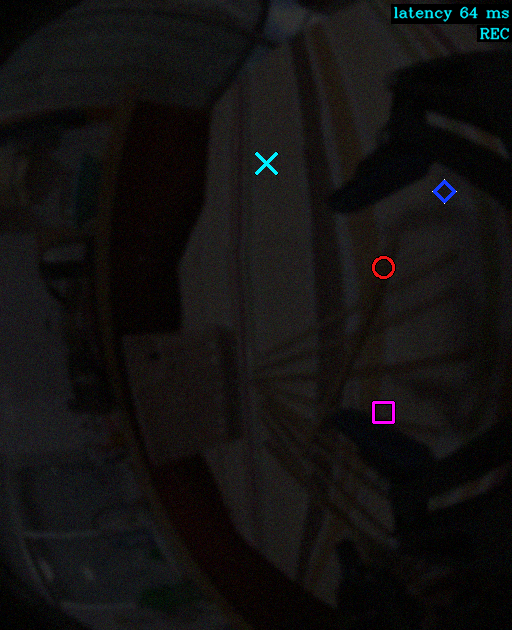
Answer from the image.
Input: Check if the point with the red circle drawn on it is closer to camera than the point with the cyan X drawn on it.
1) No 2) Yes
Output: 2) Yes
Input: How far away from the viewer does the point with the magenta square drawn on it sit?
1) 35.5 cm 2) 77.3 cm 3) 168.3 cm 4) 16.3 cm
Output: 4) 16.3 cm
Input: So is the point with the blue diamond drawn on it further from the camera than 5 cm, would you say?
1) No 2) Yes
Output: 2) Yes
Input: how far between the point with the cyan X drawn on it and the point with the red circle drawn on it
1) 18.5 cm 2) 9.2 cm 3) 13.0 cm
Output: 1) 18.5 cm
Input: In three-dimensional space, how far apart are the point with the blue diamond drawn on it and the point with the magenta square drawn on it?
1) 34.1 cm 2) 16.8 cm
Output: 2) 16.8 cm
